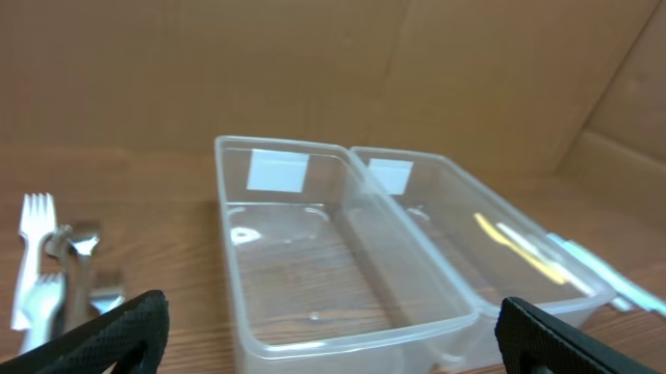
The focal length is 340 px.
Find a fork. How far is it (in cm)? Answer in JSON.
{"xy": [45, 299], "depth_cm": 28.0}
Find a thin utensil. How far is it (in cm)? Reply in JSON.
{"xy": [84, 237], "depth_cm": 34.9}
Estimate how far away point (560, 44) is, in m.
0.76
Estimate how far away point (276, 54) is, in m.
0.56
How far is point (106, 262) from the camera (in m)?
0.34
